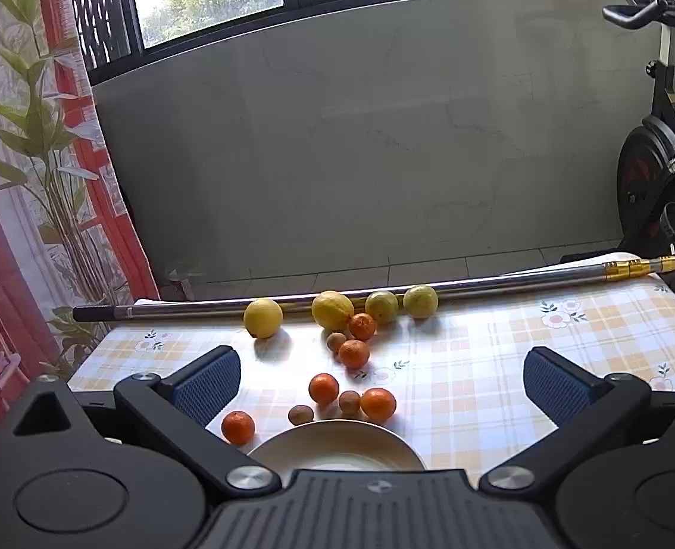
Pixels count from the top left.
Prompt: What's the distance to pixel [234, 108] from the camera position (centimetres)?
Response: 153.8

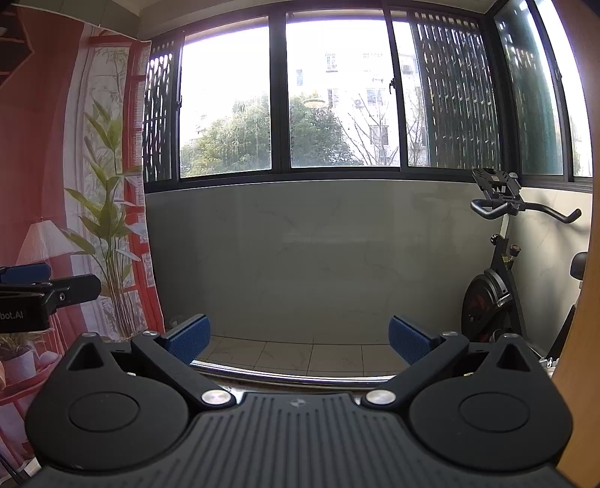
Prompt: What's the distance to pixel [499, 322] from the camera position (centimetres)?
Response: 94.6

